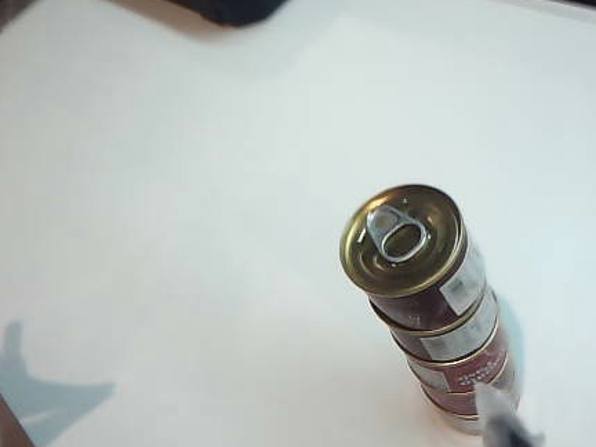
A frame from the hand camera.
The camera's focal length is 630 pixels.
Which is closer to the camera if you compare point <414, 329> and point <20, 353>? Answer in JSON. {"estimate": "point <414, 329>"}
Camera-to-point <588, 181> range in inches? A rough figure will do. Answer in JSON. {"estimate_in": 18}
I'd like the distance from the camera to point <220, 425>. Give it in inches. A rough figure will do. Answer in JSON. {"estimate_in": 18}
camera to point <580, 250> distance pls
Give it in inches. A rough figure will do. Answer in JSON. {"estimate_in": 17}
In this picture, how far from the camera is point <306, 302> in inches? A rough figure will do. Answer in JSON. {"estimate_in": 19}
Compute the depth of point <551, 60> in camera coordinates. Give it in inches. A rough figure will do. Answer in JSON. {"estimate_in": 21}
